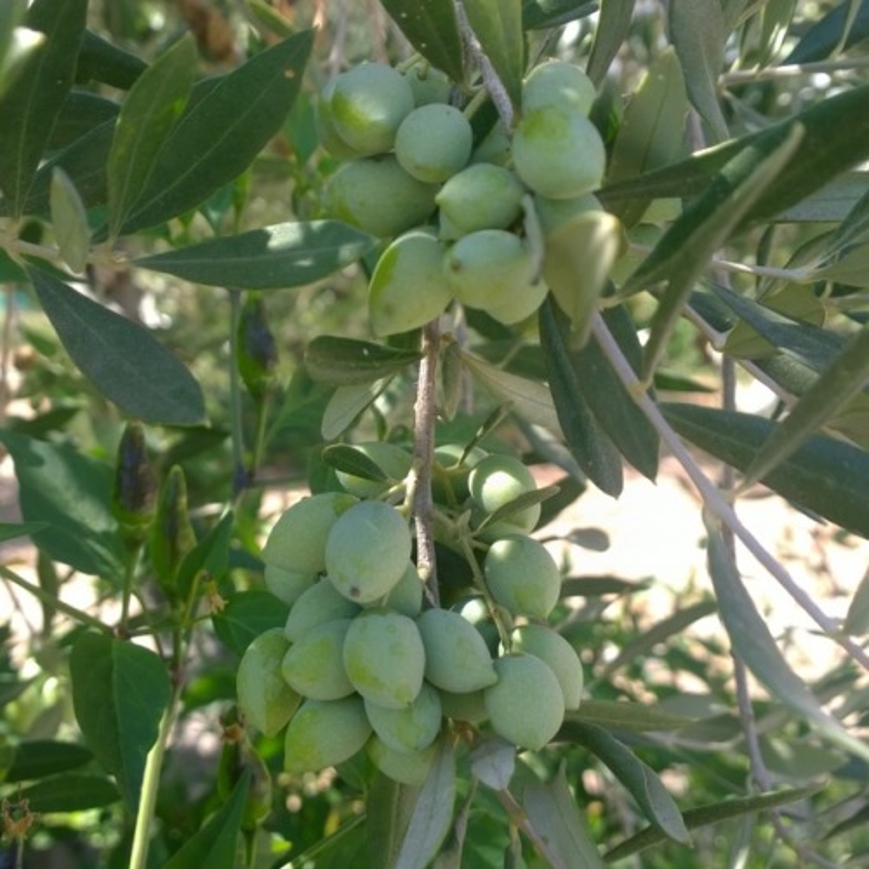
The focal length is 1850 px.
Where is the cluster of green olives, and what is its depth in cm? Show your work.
Position in the image: (397, 635)
Edge pixels: (240, 697), (553, 565)
Span in pixels = √((553 - 240)² + (697 - 565)²) = 340 px
True span ≈ 7.0 cm
Distance = focal length × true span / span in pixels = 1850 × 7.0 / 340 = 38.1 cm
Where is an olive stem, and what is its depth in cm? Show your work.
Position in the image: (426, 459)
Edge pixels: (430, 598), (433, 320)
Span in pixels = √((433 - 430)² + (598 - 320)²) = 278 px
True span ≈ 6.1 cm
Distance = focal length × true span / span in pixels = 1850 × 6.1 / 278 = 40.6 cm
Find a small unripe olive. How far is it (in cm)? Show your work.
Position in the image: (379, 197)
Edge pixels: (329, 186), (433, 207)
Span in pixels = √((433 - 329)² + (207 - 186)²) = 106 px
True span ≈ 2.2 cm
Distance = focal length × true span / span in pixels = 1850 × 2.2 / 106 = 38.4 cm
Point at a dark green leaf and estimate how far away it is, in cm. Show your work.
Position in the image: (706, 233)
Edge pixels: (643, 372), (795, 127)
Span in pixels = √((795 - 643)² + (372 - 127)²) = 288 px
True span ≈ 5.3 cm
Distance = focal length × true span / span in pixels = 1850 × 5.3 / 288 = 34.0 cm
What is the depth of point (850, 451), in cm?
39.9
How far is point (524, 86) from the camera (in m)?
0.38
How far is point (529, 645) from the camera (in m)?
0.39
